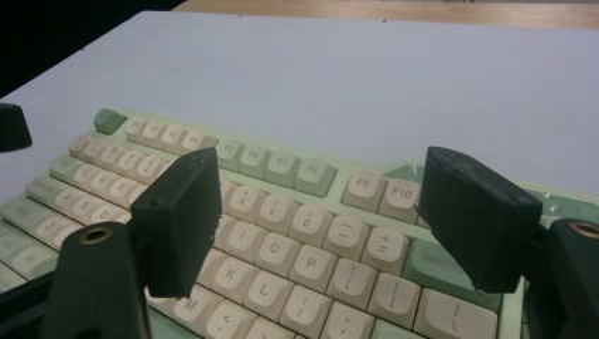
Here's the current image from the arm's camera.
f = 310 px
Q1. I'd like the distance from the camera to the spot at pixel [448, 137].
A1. About 21.5 cm.

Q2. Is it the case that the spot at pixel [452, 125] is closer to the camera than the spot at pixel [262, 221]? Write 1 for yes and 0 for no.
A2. 0

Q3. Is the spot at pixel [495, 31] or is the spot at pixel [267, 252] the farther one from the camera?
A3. The spot at pixel [495, 31].

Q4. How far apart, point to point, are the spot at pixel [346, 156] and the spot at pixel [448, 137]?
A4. About 7.2 cm.

